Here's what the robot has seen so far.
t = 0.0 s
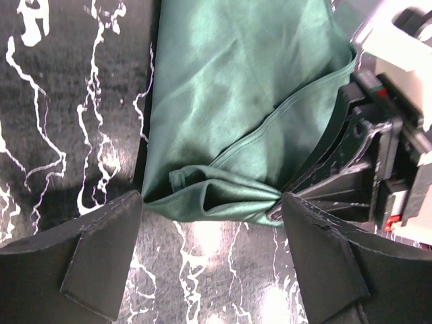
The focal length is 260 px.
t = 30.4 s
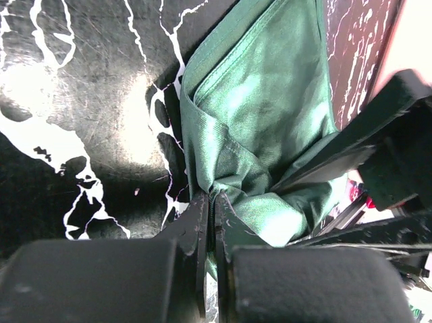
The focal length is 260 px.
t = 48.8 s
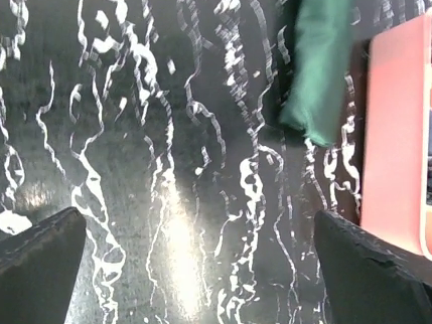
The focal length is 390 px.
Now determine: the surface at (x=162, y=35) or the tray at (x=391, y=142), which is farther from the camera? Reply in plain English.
The tray at (x=391, y=142) is deeper.
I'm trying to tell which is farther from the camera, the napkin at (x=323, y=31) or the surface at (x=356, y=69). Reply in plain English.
The surface at (x=356, y=69), I'd say.
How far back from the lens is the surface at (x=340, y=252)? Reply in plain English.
122 mm.
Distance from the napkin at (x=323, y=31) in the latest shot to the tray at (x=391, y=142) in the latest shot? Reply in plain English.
About 161 mm apart.
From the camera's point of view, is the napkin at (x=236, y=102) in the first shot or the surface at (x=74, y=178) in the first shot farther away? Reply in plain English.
The napkin at (x=236, y=102) in the first shot is the farther one.
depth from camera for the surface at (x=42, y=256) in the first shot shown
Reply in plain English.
The camera is 62 mm from the surface at (x=42, y=256) in the first shot shown.
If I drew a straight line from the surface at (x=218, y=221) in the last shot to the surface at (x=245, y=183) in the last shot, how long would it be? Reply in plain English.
49 mm or so.
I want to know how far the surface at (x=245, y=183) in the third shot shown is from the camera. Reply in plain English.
Estimated at 388 mm.
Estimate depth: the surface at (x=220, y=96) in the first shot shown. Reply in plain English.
Around 205 mm.
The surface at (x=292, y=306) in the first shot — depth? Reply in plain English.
About 270 mm.
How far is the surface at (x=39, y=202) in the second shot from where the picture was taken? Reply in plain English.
I'd say 92 mm.
